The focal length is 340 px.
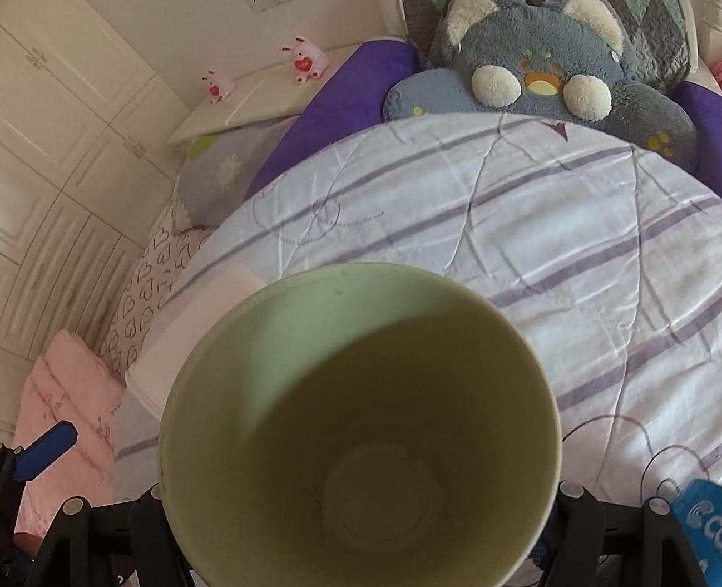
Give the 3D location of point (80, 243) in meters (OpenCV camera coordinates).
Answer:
(-1.364, -0.293, 1.251)

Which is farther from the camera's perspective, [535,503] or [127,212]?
[127,212]

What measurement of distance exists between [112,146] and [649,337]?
1.97m

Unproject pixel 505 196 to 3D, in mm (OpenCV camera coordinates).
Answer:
(90, -63, 198)

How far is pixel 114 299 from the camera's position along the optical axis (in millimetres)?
1449

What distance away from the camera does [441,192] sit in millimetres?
217

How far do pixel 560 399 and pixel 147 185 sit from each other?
195.1 cm

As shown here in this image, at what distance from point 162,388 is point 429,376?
13.3 cm

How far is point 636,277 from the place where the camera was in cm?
14.4

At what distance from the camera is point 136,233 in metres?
1.52

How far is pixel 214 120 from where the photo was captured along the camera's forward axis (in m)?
1.12

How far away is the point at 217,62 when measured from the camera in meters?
1.21

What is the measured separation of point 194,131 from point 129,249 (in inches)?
29.75

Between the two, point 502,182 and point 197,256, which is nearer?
point 502,182

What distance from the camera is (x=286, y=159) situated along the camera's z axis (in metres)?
0.57

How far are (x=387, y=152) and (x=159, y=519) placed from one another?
263 millimetres

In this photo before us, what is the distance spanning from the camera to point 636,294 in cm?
14.1

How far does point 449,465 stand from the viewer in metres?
0.11

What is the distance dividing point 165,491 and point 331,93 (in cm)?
73.5

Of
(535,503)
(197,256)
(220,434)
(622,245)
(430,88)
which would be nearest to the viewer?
(535,503)

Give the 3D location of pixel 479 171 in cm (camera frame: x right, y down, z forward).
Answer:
(8.0, -8.5, 21.4)

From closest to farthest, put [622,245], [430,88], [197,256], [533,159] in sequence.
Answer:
1. [622,245]
2. [533,159]
3. [197,256]
4. [430,88]

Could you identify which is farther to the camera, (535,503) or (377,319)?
(377,319)
